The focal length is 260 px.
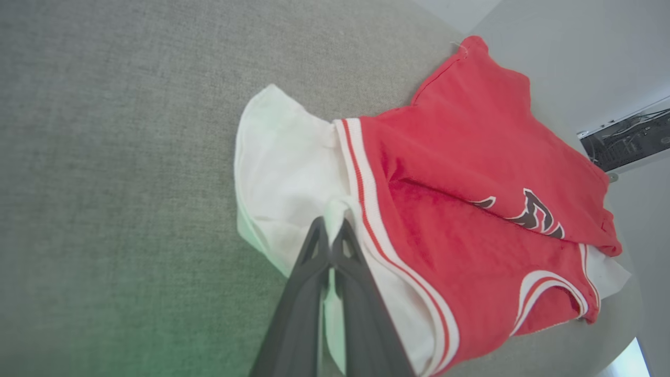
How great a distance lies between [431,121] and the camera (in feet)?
0.576

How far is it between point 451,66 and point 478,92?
33 mm

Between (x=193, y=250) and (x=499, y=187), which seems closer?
(x=193, y=250)

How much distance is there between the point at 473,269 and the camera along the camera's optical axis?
15.0cm

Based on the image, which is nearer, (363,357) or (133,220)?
(363,357)

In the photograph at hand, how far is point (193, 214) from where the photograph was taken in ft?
0.337

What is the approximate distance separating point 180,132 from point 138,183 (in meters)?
0.027

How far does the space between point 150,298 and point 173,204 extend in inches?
1.35

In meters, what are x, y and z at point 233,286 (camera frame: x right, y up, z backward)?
(-0.040, -0.042, -0.101)

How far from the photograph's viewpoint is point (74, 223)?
0.086 m

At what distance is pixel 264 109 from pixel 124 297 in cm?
9.3

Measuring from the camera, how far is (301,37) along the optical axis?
6.38 inches

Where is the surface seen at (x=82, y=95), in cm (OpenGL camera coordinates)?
(-10.2, 3.5, -9.9)

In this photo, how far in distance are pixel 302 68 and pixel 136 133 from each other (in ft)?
0.303

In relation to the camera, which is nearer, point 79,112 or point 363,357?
point 363,357

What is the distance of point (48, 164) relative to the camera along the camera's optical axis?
87 mm

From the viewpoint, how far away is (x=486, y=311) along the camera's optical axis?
0.136 m

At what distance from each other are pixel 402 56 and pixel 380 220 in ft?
0.481

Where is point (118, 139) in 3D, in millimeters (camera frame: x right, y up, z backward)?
(-86, 17, -100)

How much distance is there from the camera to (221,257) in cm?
10.3

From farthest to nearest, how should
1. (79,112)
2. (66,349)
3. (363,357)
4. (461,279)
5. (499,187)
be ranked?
1. (499,187)
2. (461,279)
3. (79,112)
4. (66,349)
5. (363,357)

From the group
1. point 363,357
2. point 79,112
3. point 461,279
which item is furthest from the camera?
point 461,279

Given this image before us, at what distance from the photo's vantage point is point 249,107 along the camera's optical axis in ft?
0.410
